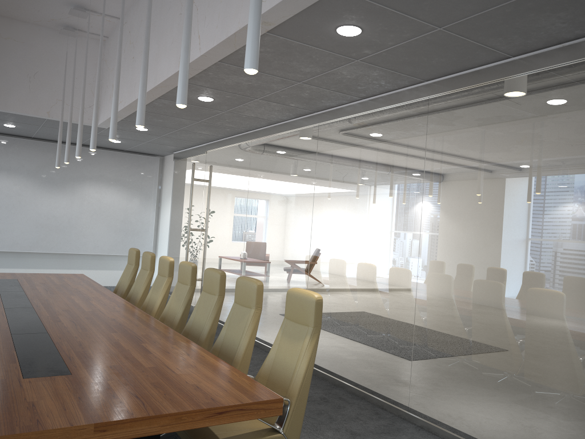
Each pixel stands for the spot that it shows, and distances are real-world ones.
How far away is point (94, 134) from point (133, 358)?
326cm

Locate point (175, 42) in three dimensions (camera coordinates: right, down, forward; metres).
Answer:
(-1.30, -1.96, 5.62)

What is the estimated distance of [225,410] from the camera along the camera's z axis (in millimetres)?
2738

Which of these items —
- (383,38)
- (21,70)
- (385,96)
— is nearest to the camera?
(383,38)

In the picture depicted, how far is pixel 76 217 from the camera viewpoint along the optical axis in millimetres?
11669

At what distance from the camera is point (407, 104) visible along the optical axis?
554 cm

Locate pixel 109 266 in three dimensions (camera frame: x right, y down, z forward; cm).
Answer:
(-444, 114, 1228)

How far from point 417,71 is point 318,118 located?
84.7 inches

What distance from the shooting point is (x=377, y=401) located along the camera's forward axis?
5.58 m

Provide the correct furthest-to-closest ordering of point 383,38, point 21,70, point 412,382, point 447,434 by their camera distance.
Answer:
point 21,70
point 412,382
point 447,434
point 383,38

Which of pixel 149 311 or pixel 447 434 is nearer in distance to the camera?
pixel 447 434

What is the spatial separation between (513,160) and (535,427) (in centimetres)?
219

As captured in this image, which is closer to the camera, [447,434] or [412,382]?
[447,434]

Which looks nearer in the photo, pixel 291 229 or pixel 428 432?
pixel 428 432

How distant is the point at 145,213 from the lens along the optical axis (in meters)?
12.5

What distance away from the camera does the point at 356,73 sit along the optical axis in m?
5.15

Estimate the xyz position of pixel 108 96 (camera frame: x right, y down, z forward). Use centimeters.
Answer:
(-306, -205, 843)

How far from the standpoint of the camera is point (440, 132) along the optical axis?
201 inches

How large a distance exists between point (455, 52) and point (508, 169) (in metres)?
1.11

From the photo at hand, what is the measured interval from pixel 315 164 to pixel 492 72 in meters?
2.86

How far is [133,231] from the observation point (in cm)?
1237

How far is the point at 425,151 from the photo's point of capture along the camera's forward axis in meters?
5.25

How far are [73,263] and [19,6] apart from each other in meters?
6.01
